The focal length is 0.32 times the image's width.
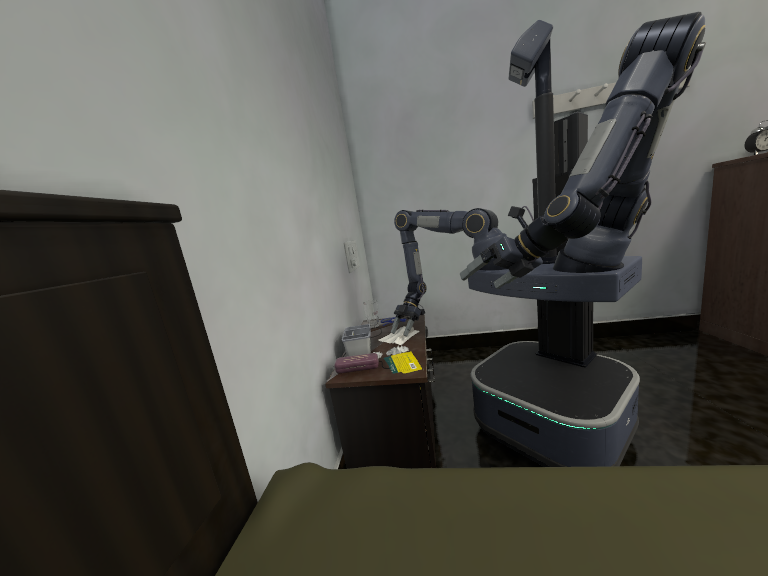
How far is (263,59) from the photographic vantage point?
784mm

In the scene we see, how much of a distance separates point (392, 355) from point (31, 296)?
866 millimetres

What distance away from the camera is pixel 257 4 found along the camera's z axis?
2.581 ft

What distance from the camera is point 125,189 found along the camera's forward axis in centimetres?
37.1

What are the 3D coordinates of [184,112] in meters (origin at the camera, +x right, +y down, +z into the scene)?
(-0.356, -0.313, 0.484)

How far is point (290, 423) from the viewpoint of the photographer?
0.701 meters

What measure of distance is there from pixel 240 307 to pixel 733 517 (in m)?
0.809

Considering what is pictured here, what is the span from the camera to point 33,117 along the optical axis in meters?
0.288

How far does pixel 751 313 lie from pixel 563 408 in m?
1.412

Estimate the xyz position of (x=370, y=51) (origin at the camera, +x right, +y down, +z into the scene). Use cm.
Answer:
(-7.8, -135.9, 156.0)

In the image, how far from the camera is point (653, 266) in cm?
161.5

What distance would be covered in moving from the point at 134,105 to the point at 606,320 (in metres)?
2.262

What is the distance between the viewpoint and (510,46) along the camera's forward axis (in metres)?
1.468

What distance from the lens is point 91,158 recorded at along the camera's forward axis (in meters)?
0.336

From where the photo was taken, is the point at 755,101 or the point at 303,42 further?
the point at 755,101

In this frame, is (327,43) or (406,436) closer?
(406,436)

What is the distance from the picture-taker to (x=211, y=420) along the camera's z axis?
1.320ft

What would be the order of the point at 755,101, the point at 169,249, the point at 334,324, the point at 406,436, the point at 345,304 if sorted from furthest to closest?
the point at 755,101 → the point at 345,304 → the point at 334,324 → the point at 406,436 → the point at 169,249

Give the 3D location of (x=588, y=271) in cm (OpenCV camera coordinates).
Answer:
(55.9, -4.5, 74.2)

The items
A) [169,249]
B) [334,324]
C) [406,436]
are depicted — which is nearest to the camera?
[169,249]

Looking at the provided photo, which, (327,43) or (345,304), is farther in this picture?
(327,43)

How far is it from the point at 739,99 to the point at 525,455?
2090 millimetres

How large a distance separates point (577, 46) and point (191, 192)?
199.2cm
